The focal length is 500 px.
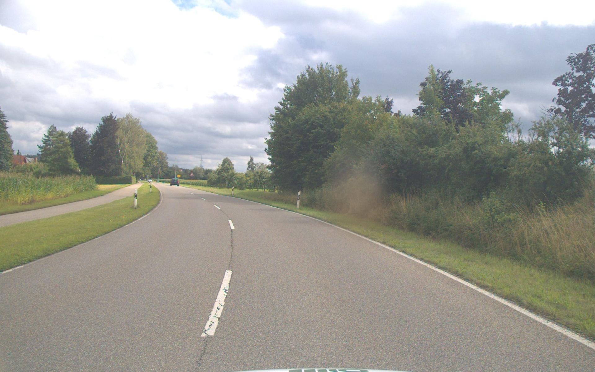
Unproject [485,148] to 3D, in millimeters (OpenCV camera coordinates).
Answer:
(5929, -1077, 16191)

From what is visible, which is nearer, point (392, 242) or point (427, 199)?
point (392, 242)

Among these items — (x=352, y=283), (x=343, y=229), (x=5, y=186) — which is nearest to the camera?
(x=352, y=283)

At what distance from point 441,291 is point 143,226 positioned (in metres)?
13.0

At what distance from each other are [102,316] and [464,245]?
974cm

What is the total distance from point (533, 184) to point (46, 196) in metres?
30.7

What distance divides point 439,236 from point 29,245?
10965 millimetres

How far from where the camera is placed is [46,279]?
26.9 feet

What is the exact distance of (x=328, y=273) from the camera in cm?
859

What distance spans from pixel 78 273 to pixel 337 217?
14.7 metres

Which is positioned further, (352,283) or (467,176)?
(467,176)

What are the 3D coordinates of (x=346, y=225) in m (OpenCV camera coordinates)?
(1.57, 1.41, 17.57)

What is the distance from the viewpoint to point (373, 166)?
2040cm

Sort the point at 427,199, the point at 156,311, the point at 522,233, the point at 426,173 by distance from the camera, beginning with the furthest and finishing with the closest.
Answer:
the point at 426,173 > the point at 427,199 > the point at 522,233 > the point at 156,311

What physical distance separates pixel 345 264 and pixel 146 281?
3706mm

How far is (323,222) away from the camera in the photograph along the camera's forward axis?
19.6m

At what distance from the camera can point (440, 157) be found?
1707cm

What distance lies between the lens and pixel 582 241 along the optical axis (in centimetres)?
966

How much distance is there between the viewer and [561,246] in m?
9.71

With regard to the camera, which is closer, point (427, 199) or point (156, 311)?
point (156, 311)

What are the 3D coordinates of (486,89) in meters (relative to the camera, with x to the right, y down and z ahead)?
(13.80, -6.66, 37.55)

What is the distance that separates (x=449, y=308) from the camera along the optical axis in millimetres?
6260

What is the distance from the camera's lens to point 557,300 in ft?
20.9
